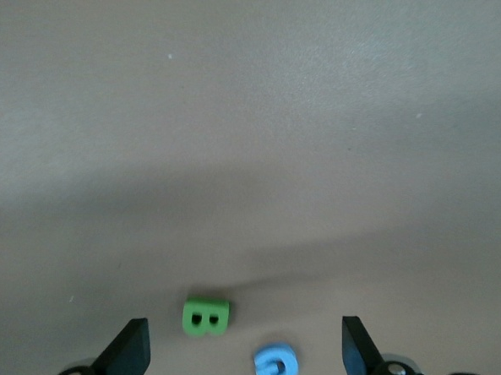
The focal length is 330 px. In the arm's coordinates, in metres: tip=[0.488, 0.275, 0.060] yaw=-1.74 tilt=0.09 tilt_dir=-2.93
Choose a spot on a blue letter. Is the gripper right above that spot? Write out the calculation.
Blue letter: pixel (275, 365)
Going straight down, the gripper lands at: (247, 270)
Gap right in the picture: about 0.019 m
Gap up in the picture: about -0.071 m
Picture right, in the arm's axes = (cos(yaw), sin(yaw)) = (cos(-1.74), sin(-1.74)) = (-0.168, -0.986)
Picture up, in the arm's axes = (-sin(yaw), cos(yaw)) = (0.986, -0.168)
Move = gap right * picture right + gap up * picture up = 0.019 * (-0.168, -0.986) + (-0.071) * (0.986, -0.168) = (-0.073, -0.007) m
New position = tip + move = (0.488, 0.275) + (-0.073, -0.007) = (0.415, 0.268) m
Distance to move = sqrt((-0.073)^2 + (-0.007)^2) = 0.073 m
Lined up (within 0.02 m)? 0.073 >= 0.02, so no
